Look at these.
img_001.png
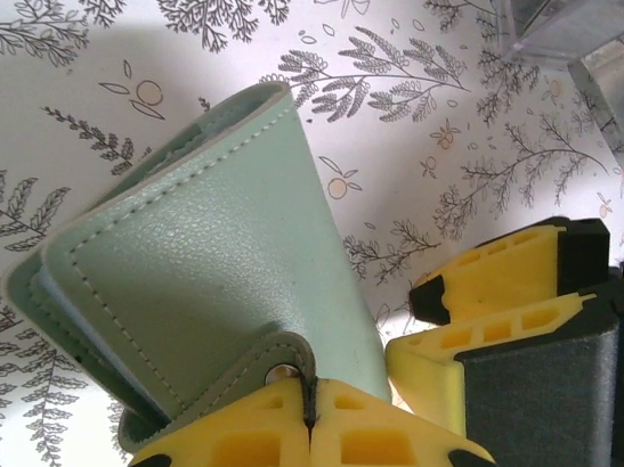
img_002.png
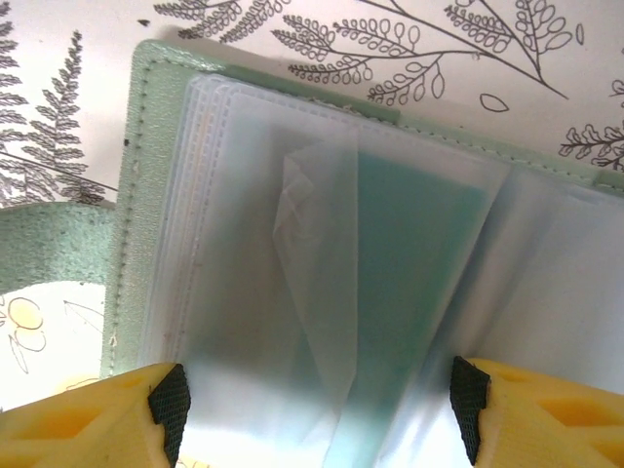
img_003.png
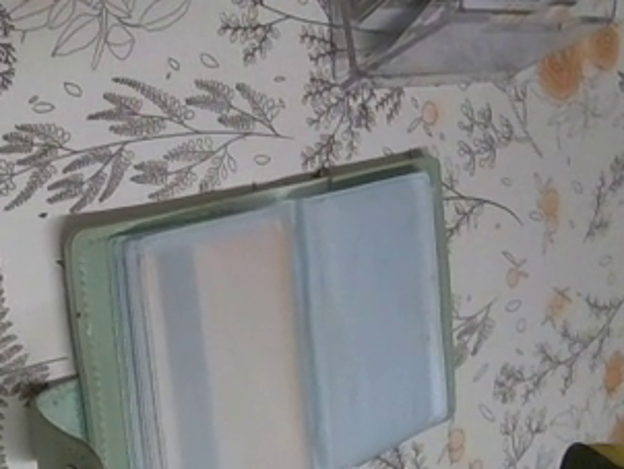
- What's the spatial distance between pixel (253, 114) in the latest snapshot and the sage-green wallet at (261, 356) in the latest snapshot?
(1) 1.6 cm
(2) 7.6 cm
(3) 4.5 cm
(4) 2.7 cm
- (2) 7.6 cm
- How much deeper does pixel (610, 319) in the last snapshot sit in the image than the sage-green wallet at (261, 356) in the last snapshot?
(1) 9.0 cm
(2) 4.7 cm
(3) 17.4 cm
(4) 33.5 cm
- (3) 17.4 cm
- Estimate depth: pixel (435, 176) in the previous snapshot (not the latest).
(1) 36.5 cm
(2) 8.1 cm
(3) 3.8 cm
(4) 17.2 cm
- (2) 8.1 cm
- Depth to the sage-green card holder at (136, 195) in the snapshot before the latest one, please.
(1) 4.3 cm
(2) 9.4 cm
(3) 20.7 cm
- (2) 9.4 cm
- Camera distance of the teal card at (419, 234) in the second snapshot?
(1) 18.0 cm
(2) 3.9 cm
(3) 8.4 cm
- (3) 8.4 cm
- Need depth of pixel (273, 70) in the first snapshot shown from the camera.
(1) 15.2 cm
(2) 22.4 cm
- (1) 15.2 cm
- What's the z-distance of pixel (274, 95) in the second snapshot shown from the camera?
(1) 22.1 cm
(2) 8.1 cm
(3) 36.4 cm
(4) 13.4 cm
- (2) 8.1 cm
